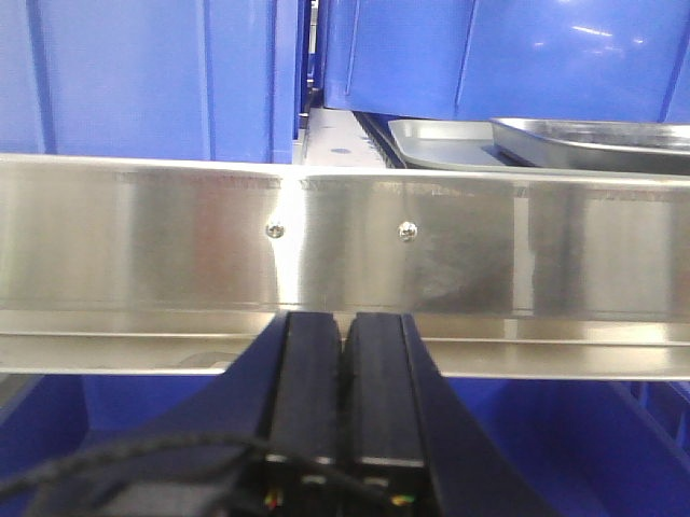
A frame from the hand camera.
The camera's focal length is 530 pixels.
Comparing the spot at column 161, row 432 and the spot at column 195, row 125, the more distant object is the spot at column 195, row 125.
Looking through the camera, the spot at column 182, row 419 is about 7.4 cm away.
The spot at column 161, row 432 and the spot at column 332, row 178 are 16.6 cm apart.
